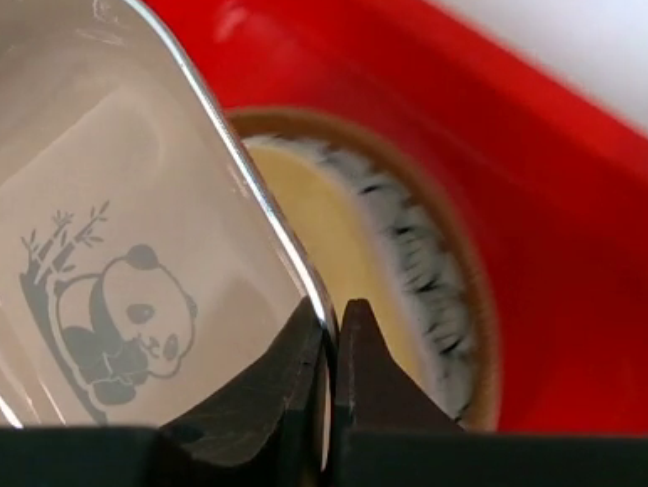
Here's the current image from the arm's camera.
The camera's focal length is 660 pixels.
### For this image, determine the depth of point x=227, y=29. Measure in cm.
That's 33.5 cm.

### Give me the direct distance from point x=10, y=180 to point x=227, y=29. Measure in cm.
They're about 17.8 cm apart.

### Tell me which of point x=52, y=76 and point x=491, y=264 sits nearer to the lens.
Point x=52, y=76.

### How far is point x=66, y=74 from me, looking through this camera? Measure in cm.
The depth is 17.3 cm.

